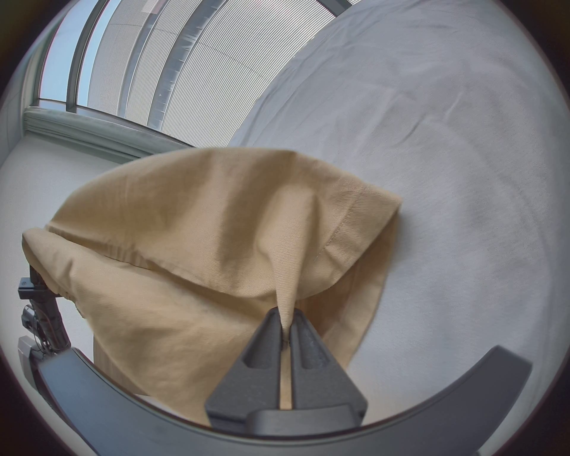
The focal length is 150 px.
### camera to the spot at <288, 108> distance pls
It's about 269 mm away.

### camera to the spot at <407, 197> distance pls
It's about 78 mm away.

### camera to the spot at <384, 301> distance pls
It's about 76 mm away.

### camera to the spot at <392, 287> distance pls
It's about 74 mm away.

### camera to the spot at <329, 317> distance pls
It's about 100 mm away.

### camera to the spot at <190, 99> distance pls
It's about 745 mm away.

